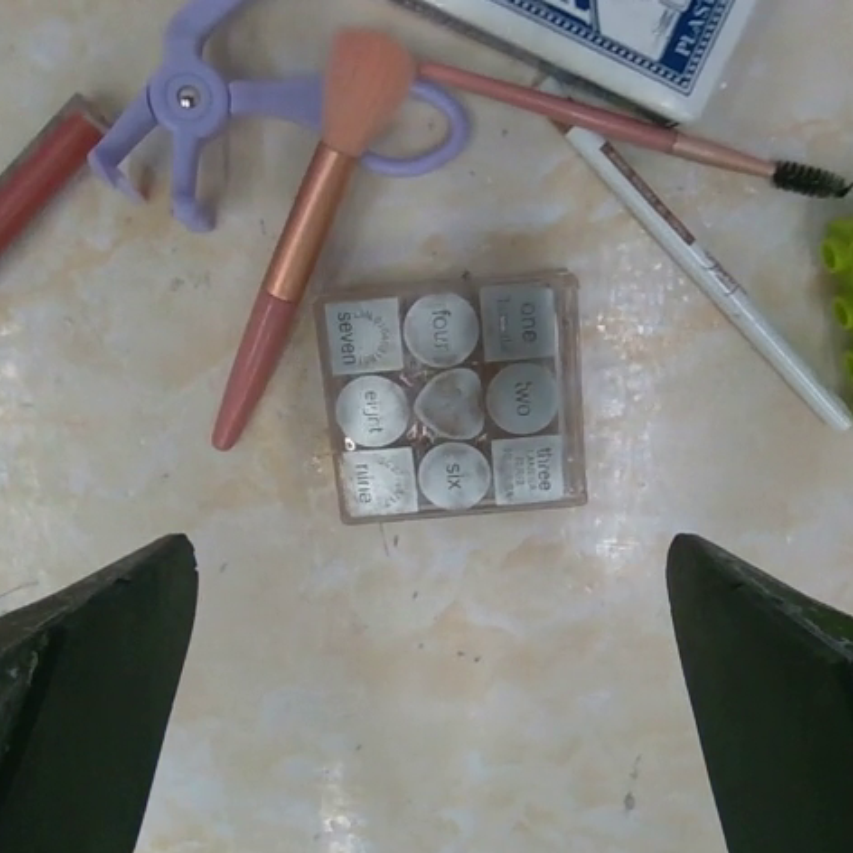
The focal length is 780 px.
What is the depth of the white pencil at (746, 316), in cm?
21.7
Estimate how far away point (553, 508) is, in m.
0.235
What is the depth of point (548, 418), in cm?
21.5
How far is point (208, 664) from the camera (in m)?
0.248
